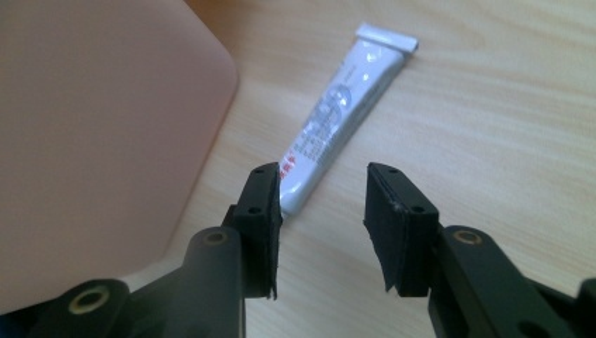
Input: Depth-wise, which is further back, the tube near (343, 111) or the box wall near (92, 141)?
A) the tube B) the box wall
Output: A)
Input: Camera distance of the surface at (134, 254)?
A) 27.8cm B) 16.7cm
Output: B)
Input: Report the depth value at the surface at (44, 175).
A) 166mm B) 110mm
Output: B)
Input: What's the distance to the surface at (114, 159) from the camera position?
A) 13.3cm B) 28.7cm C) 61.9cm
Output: A)
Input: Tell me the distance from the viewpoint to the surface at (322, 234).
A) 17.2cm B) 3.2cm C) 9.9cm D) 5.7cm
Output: A)
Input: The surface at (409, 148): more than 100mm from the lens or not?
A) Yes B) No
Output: A)
